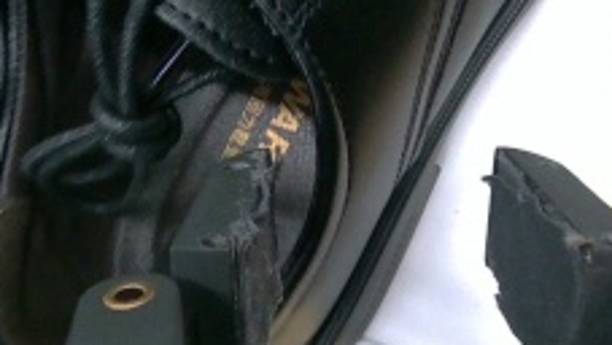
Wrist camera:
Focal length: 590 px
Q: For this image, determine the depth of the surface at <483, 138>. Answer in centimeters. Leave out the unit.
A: 18.1
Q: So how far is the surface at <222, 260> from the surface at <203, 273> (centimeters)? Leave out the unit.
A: 0.3
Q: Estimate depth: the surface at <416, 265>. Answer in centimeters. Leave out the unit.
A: 18.9
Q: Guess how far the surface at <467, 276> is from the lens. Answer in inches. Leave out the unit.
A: 7.2
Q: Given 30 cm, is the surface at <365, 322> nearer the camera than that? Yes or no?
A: Yes
